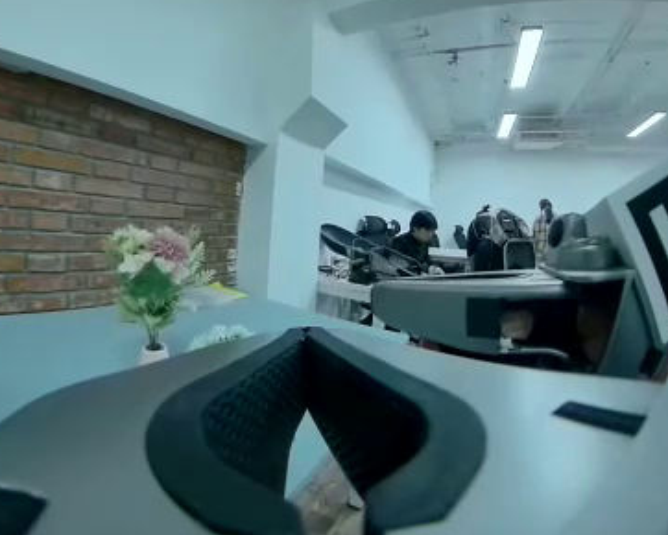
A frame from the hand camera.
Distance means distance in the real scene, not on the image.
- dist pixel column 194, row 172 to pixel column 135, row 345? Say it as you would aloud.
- Sixty-nine centimetres.
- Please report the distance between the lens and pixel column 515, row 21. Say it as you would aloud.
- One hundred eighty-four centimetres.
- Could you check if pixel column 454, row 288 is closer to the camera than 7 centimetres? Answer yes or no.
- No.
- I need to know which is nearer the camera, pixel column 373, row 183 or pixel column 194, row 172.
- Pixel column 194, row 172.
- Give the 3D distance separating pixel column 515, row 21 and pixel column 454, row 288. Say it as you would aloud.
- Three hundred forty-one centimetres.
